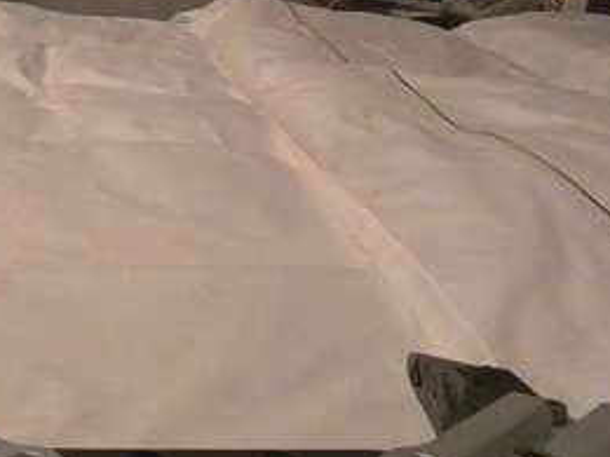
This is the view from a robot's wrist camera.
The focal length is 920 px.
Estimate the distance that separates the point at (x=287, y=298) and the point at (x=73, y=362). Give it in meters.

0.173

Work out how far the point at (x=242, y=298) is from the camera's viewpoint. Give it in meters.

0.663

How far away from the viewer does the point at (x=287, y=298) sit? Give it in meters.

0.667

Please verify whether the lens is less than 3 meters from the point at (x=343, y=111).

yes

Which is at a greater distance from the camera, the point at (x=73, y=362) or the point at (x=526, y=64)?

point at (x=526, y=64)

Give me the direct distance from the point at (x=343, y=111) to the point at (x=526, y=64). Give it in meters.

0.833

Depth of the point at (x=550, y=376) from the viewer? Give it in meters.

0.589

Need depth of the point at (x=123, y=413) from the camera. Give it in meters.

0.519

